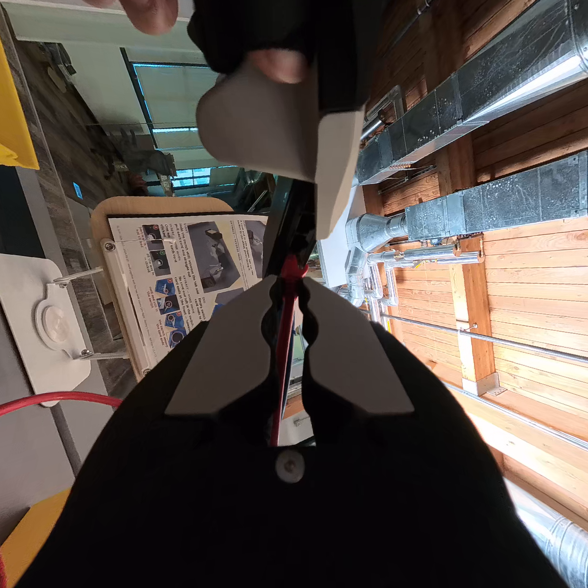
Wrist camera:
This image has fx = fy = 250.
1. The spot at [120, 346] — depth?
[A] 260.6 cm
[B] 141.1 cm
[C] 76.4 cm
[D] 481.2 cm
A
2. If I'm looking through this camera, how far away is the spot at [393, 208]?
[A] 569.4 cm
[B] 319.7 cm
B
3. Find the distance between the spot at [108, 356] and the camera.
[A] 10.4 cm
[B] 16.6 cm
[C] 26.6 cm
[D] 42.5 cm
D
